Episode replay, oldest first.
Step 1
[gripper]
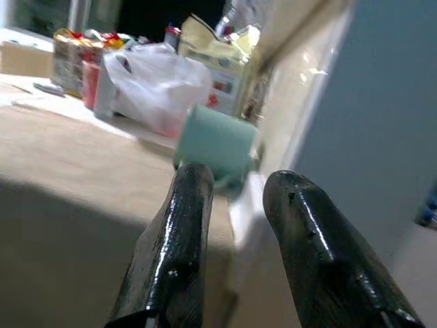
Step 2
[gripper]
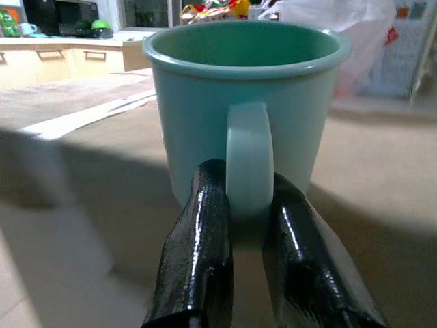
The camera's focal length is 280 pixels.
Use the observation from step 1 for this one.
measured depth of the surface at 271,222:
3.8 inches
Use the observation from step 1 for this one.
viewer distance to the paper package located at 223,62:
20.9 inches
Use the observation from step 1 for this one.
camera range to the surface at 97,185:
9.8 inches
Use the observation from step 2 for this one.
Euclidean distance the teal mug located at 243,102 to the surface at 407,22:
14.3 inches
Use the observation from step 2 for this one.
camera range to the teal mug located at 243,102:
3.4 inches
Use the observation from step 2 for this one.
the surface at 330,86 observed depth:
4.1 inches
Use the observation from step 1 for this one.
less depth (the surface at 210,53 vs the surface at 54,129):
the surface at 54,129
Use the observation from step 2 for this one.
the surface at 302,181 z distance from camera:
5.5 inches
